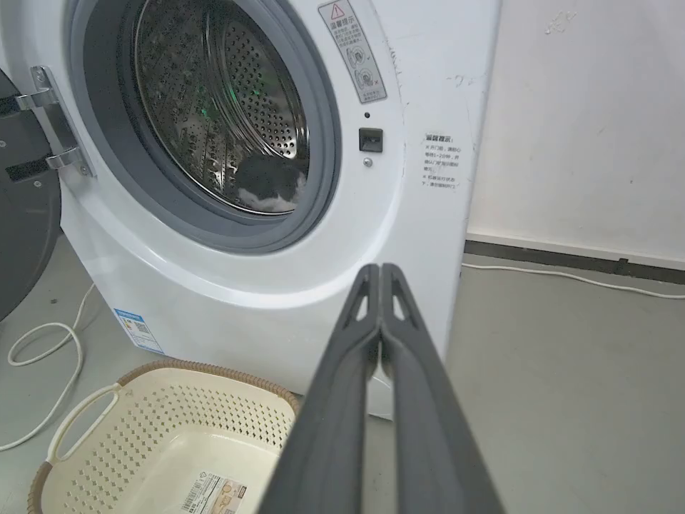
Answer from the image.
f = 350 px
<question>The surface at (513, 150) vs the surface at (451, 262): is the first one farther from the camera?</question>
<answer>yes</answer>
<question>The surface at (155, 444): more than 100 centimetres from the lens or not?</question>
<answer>no</answer>
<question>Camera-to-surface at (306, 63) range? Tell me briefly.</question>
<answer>Estimated at 30.5 centimetres.</answer>
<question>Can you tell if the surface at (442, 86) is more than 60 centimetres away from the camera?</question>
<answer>no</answer>
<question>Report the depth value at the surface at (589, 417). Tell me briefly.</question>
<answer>Around 56.0 centimetres.</answer>
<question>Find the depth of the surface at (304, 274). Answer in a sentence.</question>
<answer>Its depth is about 46.1 centimetres.</answer>
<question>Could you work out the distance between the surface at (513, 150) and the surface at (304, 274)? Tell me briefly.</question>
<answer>About 59.8 centimetres apart.</answer>
